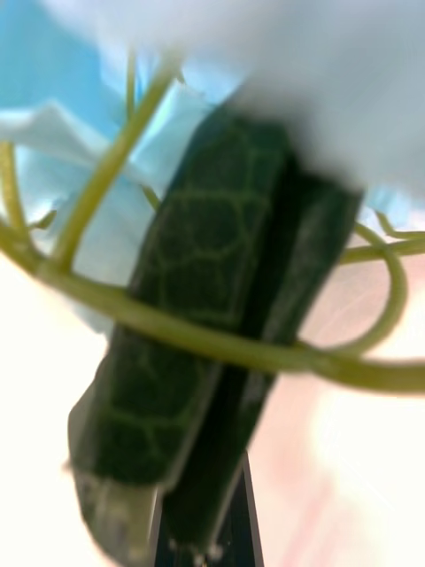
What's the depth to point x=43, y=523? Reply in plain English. Maybe 6.0 inches.
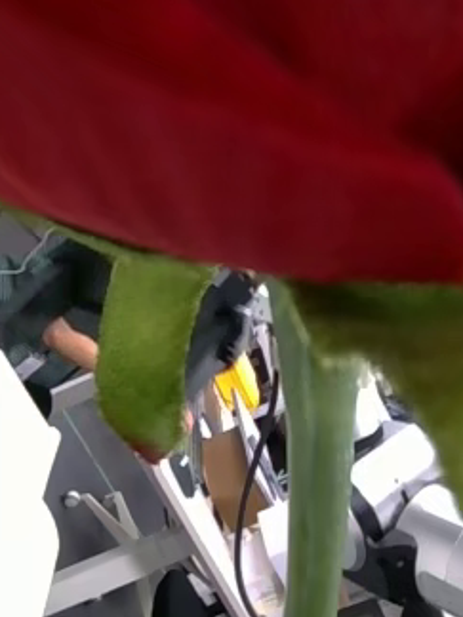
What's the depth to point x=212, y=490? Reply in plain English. Maybe 67.9 inches.
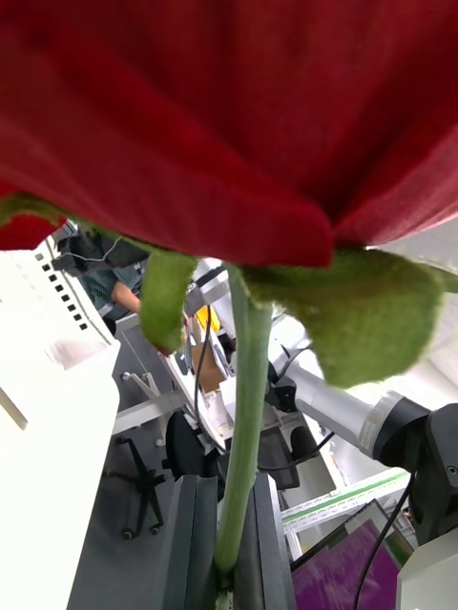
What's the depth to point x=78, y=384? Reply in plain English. Maybe 33.3 inches.
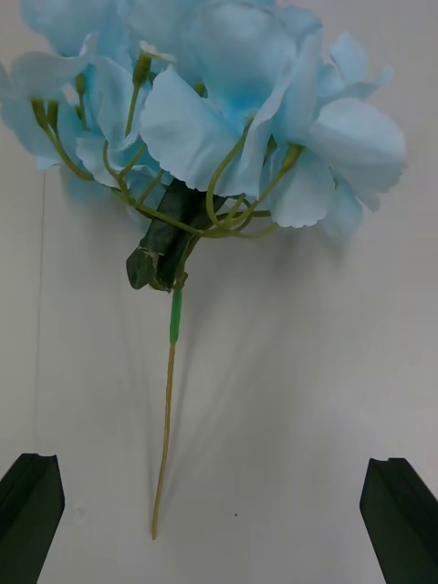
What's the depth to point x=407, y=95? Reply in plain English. Maybe 6.2 inches.
